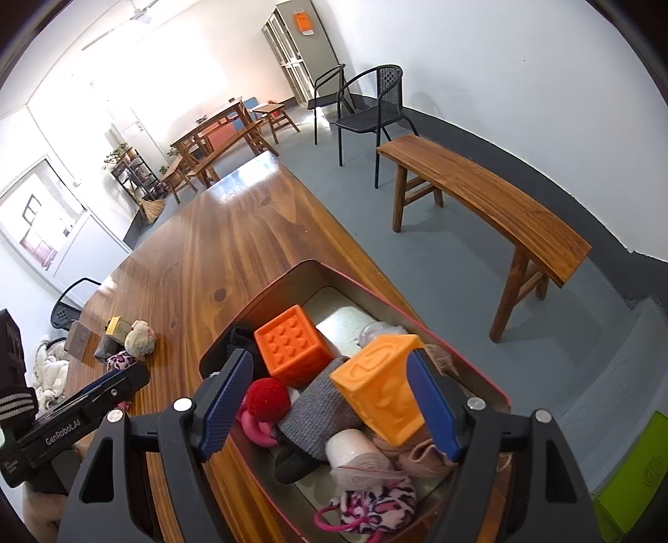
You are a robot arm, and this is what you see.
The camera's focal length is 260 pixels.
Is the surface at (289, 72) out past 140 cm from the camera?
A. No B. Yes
B
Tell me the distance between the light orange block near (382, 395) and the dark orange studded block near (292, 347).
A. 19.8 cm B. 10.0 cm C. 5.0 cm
B
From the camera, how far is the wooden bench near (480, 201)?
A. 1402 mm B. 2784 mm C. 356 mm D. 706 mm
D
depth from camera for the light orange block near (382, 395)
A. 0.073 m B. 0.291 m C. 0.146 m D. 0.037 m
C
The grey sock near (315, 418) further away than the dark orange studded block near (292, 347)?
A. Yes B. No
B
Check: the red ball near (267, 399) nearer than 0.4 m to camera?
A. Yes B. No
A
